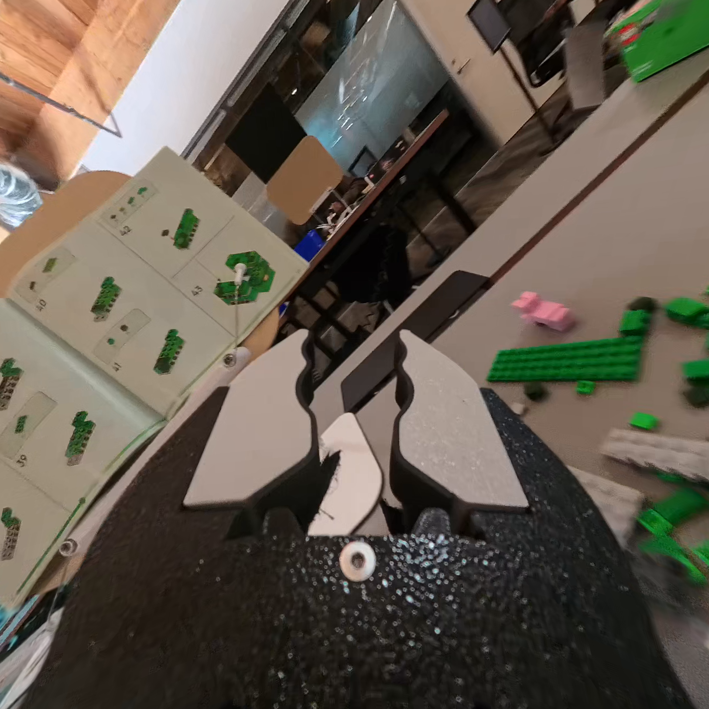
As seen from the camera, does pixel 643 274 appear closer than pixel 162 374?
Yes

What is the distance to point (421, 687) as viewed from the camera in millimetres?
38

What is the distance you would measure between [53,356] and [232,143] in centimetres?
133.5

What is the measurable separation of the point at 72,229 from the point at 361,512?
0.359 metres

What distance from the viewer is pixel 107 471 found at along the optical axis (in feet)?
0.769

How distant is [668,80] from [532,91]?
13.415 feet

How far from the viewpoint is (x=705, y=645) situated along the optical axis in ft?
0.309

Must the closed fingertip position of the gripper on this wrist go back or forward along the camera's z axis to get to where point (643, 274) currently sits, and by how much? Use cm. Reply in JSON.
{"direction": "forward", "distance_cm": 6.6}

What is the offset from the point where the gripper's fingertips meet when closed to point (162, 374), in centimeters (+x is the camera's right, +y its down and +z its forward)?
(-16.9, 2.7, 11.9)

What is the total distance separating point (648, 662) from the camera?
43 millimetres

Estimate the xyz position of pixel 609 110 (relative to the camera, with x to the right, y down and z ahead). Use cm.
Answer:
(35.3, -33.8, 41.2)

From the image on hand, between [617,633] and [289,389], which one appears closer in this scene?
[617,633]

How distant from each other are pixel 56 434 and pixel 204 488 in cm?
26.7

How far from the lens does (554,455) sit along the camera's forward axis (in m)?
0.072

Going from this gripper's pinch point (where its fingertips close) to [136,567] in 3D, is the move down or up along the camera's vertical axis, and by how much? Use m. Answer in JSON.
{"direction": "down", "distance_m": 0.046}

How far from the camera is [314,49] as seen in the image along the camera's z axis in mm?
2961

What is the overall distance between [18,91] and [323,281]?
132.44 inches

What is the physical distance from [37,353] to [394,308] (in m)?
2.105

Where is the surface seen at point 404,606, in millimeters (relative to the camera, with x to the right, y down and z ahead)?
(8, 38, 45)

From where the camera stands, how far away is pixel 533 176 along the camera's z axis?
45.7cm

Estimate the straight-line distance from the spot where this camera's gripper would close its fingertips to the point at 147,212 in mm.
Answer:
266

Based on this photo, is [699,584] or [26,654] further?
[26,654]

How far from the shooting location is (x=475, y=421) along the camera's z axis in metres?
0.082

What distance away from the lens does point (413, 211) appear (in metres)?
3.819

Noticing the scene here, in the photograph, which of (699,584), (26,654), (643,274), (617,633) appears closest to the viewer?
(617,633)

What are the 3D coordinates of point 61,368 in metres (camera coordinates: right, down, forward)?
(-0.242, 0.011, 0.245)

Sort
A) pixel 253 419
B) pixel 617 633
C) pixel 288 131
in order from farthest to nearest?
pixel 288 131, pixel 253 419, pixel 617 633
